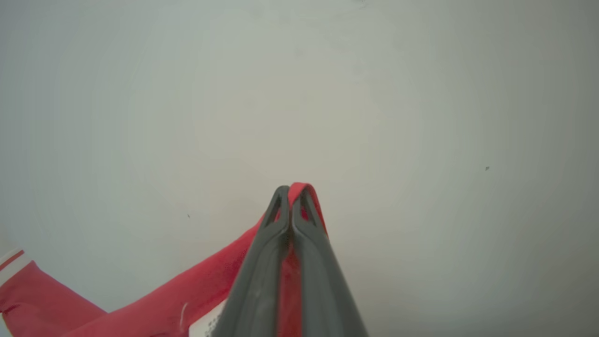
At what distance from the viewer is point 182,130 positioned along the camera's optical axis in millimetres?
487

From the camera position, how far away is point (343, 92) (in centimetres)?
39.3

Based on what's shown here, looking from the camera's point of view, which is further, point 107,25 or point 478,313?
point 107,25

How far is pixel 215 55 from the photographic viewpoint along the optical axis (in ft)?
1.394

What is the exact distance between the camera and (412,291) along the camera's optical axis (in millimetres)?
432

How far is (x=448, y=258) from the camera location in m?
0.404

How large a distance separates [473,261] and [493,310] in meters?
0.105

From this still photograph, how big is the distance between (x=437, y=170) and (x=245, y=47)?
1.302ft

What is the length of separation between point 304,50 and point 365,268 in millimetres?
415

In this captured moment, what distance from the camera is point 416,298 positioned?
0.433 meters

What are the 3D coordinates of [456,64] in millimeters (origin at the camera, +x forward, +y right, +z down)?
(342, 240, -187)

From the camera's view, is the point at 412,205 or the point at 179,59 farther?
the point at 179,59

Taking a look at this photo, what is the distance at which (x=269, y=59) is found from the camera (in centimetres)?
40.2

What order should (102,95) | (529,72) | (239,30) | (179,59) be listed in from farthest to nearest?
(102,95) → (179,59) → (239,30) → (529,72)

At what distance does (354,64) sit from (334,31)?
0.060m

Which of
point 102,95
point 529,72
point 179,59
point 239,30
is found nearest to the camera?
point 529,72

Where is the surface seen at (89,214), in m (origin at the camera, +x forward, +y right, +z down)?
(0.625, -0.594, 0.079)

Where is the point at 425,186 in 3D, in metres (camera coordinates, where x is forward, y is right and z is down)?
(0.391, 0.216, -0.001)

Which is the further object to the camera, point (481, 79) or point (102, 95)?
point (102, 95)

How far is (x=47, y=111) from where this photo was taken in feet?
1.731

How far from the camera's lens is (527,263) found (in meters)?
0.371

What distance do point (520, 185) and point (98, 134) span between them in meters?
0.890

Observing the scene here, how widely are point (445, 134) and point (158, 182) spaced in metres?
0.599
